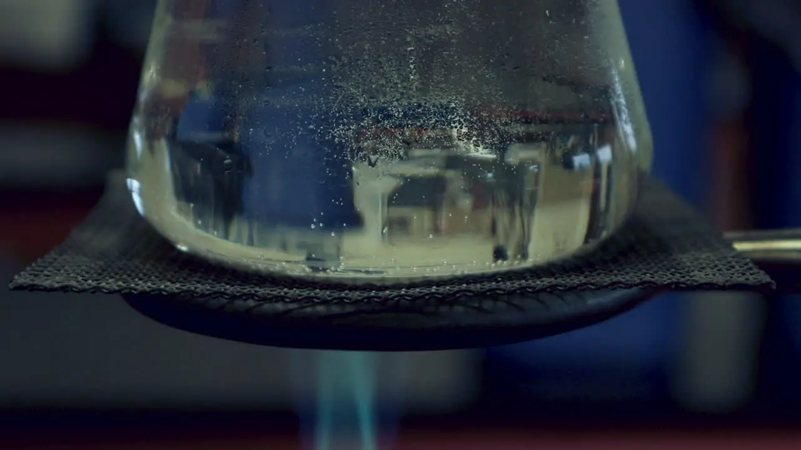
[INFO] the wire gauze mat depth estimate: 20.6 cm
[INFO] pixel (277,95) distance from viewpoint: 19.2 cm
[INFO] viewer distance to pixel (286,90): 19.1 cm
[INFO] true distance pixel (286,90) to the wire gauze mat at (611,264): 6.4 cm
[INFO] pixel (203,207) depth estimate: 20.0 cm
[INFO] pixel (295,321) depth: 18.5 cm
[INFO] true distance pixel (203,207) to pixel (277,95): 2.4 cm
